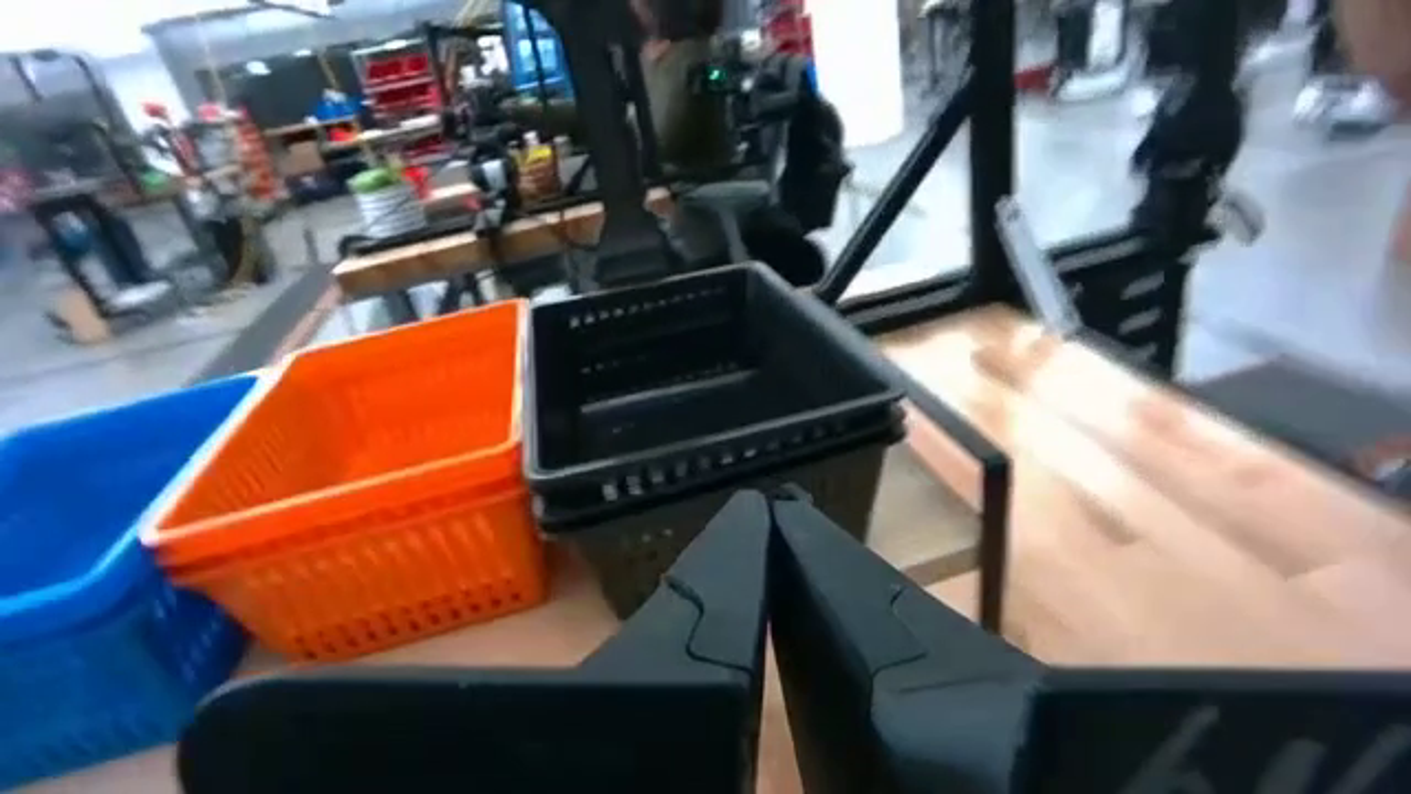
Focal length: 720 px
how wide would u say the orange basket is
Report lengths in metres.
0.109 metres.
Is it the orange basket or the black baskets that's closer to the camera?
The orange basket.
